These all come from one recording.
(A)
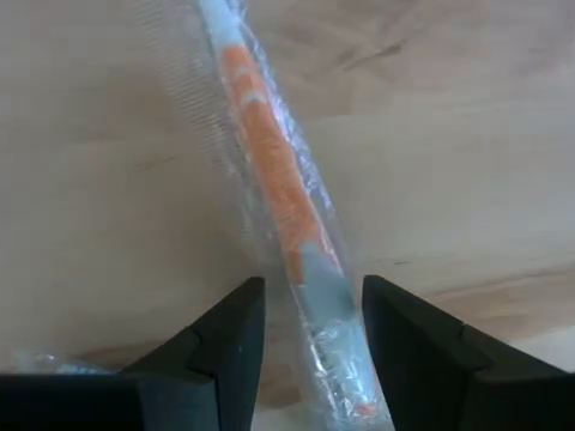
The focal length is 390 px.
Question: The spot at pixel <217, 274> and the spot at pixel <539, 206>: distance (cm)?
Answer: 10.5 centimetres.

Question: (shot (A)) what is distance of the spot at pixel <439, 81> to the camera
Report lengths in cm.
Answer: 10.5 centimetres.

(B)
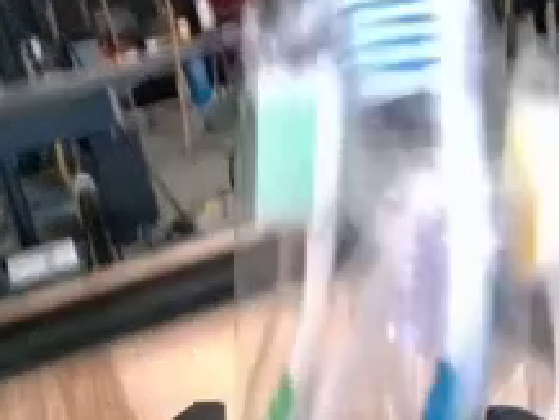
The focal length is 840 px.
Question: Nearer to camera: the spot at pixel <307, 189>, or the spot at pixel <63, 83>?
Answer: The spot at pixel <307, 189>.

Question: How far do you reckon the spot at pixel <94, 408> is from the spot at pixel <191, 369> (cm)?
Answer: 6.1 centimetres.

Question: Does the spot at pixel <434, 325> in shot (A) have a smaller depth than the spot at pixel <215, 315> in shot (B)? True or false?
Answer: True.

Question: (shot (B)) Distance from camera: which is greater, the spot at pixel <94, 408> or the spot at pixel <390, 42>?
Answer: The spot at pixel <94, 408>.

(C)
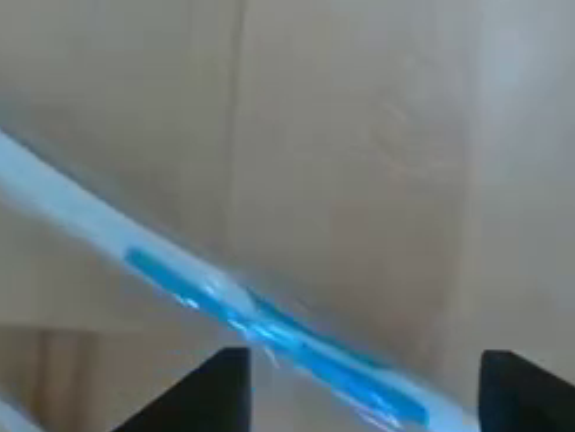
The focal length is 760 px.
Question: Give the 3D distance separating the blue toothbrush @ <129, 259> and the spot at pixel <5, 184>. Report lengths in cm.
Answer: 2.5 centimetres.

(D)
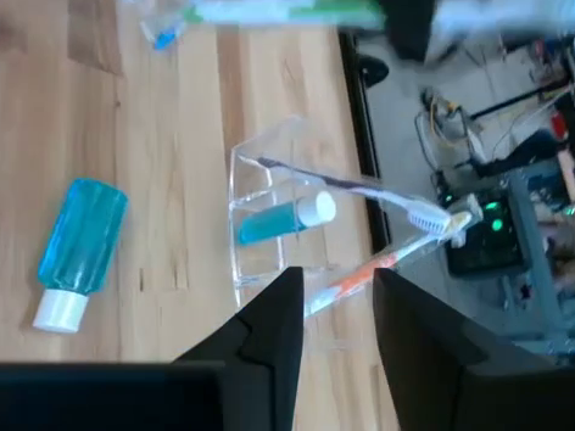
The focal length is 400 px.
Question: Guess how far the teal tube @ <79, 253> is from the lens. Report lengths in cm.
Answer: 23.5 centimetres.

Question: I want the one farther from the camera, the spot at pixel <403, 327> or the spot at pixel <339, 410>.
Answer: The spot at pixel <339, 410>.

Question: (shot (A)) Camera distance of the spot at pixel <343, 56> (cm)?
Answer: 9.7 centimetres.

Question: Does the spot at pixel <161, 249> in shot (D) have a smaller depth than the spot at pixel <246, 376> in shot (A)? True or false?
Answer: False.

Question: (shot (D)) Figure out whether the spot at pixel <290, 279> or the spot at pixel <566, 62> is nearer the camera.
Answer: The spot at pixel <290, 279>.

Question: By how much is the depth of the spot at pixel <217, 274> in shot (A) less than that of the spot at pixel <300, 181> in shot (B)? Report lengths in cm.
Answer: 4.9 centimetres.

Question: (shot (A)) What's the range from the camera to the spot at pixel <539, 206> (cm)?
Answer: 12.6 centimetres.

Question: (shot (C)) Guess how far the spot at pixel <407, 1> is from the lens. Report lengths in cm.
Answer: 13.7 centimetres.

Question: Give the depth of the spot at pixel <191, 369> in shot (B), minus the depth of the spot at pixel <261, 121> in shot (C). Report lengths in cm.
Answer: 34.9 centimetres.

